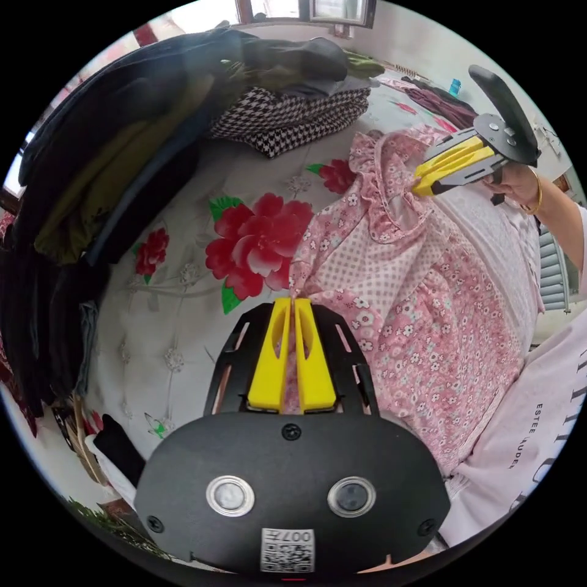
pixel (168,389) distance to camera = 0.169 metres
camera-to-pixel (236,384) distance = 0.065 metres
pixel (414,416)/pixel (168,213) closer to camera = pixel (414,416)
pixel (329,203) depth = 0.190 metres
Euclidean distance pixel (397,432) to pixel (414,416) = 0.196 metres
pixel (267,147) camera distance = 0.178 metres
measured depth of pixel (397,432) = 0.043 metres
